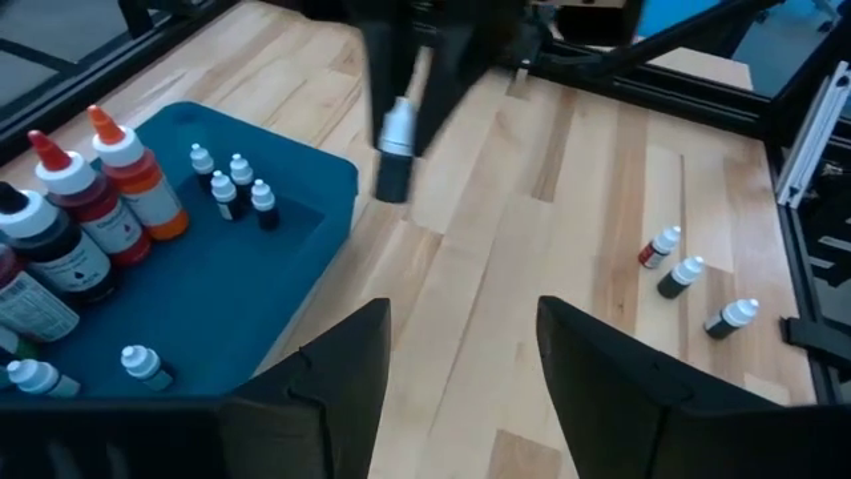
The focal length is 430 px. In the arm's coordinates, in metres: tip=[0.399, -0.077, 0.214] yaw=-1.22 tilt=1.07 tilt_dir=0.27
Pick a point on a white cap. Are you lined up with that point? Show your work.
White cap: at (400, 120)
Spot straight below the gripper: below the image
Gap right in the image: about -0.020 m
Gap up in the image: about 0.114 m
Image right, in the arm's axes = (cos(yaw), sin(yaw)) = (cos(-1.22), sin(-1.22)) = (0.344, -0.939)
Image up, in the arm's axes = (-sin(yaw), cos(yaw)) = (0.939, 0.344)
Move = gap right * image right + gap up * image up = -0.020 * (0.344, -0.939) + 0.114 * (0.939, 0.344) = (0.100, 0.058) m
New position = tip + move = (0.399, -0.077) + (0.100, 0.058) = (0.499, -0.019) m
Length of the move = sqrt(0.100^2 + 0.058^2) = 0.116 m
Lined up (within 0.02 m)? 0.116 >= 0.02, so no
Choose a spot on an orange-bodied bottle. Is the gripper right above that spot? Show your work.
Orange-bodied bottle: at (130, 168)
Spot straight below the gripper: below the image
Gap right in the image: about -0.204 m
Gap up in the image: about 0.180 m
Image right, in the arm's axes = (cos(yaw), sin(yaw)) = (cos(-1.22), sin(-1.22)) = (0.344, -0.939)
Image up, in the arm's axes = (-sin(yaw), cos(yaw)) = (0.939, 0.344)
Move = gap right * image right + gap up * image up = -0.204 * (0.344, -0.939) + 0.180 * (0.939, 0.344) = (0.099, 0.253) m
New position = tip + move = (0.399, -0.077) + (0.099, 0.253) = (0.498, 0.176) m
Length of the move = sqrt(0.099^2 + 0.253^2) = 0.272 m
Lined up (within 0.02 m)? 0.272 >= 0.02, so no
